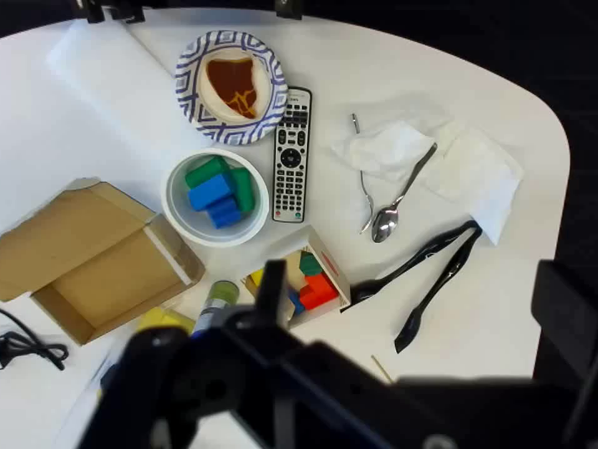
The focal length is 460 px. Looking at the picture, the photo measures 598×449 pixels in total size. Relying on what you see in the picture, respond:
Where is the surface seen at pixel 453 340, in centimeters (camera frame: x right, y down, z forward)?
(29.2, 21.8, 84.7)

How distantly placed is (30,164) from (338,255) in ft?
1.645

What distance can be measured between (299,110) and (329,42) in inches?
3.99

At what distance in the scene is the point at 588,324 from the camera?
124 millimetres

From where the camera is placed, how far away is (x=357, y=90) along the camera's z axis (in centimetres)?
65.6

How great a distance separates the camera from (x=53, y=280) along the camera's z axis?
829mm

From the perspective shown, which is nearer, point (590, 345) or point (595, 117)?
point (590, 345)

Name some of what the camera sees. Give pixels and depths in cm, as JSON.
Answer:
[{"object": "white bowl", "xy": [196, 228], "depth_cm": 72.2}]

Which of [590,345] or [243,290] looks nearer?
[590,345]

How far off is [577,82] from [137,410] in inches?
63.43

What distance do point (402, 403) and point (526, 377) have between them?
3.109 ft

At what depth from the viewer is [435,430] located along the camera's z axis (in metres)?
0.071

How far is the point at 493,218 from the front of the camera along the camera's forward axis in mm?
703

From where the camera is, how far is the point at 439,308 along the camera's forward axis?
2.681 ft

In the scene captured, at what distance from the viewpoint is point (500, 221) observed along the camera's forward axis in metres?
0.698

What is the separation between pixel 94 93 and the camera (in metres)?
0.670

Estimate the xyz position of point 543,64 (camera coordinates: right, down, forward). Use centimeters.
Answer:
(73.4, -48.0, 133.7)

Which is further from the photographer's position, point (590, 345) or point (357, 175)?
point (357, 175)
